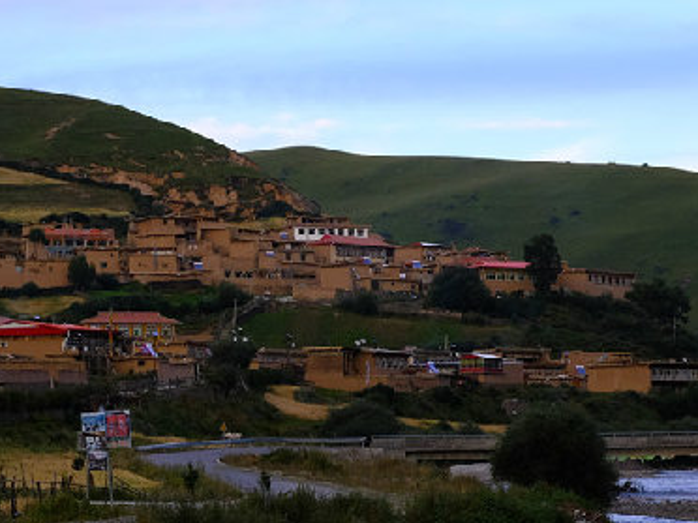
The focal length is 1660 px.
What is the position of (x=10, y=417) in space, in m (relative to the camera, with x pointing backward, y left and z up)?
(-67.25, 13.94, -6.40)

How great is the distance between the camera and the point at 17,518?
3861cm

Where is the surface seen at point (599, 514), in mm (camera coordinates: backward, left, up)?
(-50727, -7568, -7690)

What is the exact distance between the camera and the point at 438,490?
50270 millimetres

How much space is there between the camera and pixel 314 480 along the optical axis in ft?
195

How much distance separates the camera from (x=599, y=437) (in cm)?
6838

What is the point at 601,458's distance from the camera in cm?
6580

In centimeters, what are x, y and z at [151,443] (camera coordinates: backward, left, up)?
(-7666, 922, -849)

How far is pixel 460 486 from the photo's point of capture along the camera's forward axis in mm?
56423

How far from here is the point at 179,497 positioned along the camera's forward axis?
43961mm

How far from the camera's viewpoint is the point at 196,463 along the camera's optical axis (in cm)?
6259

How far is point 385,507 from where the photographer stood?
42791mm
